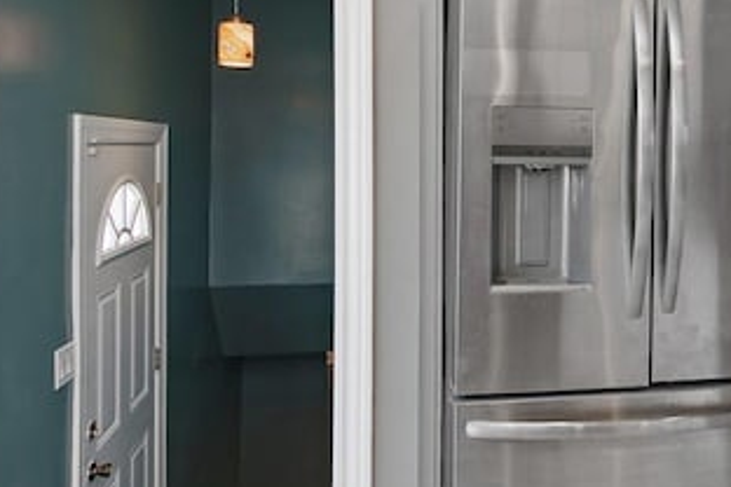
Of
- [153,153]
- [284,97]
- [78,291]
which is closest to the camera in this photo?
[78,291]

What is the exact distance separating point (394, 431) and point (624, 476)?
1.86 feet

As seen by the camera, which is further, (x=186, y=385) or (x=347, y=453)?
(x=186, y=385)

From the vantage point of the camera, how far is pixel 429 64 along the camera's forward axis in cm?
212

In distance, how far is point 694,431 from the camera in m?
1.93

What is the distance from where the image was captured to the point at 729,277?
1902 millimetres

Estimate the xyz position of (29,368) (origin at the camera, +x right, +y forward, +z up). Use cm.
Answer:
(-88, 236, -32)

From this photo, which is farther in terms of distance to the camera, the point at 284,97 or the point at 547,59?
the point at 284,97

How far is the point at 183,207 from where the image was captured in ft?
14.5

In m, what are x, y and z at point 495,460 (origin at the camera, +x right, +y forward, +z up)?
(0.31, 1.93, -0.50)

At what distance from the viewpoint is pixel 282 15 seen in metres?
5.19

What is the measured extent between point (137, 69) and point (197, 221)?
5.47 ft

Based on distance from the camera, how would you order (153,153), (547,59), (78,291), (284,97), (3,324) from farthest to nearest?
(284,97) > (153,153) > (78,291) > (3,324) > (547,59)

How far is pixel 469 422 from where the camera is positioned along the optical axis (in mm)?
1926

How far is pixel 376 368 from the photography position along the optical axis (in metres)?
2.04

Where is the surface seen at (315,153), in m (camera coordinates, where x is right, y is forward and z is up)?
(-0.31, 5.36, 0.60)

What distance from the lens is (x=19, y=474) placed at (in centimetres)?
234

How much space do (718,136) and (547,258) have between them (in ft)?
1.68

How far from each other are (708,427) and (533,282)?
56 cm

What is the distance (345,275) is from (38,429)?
1033 millimetres

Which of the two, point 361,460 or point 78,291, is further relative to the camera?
point 78,291

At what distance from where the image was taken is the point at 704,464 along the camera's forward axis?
6.39 ft

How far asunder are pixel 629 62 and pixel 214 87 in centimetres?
381
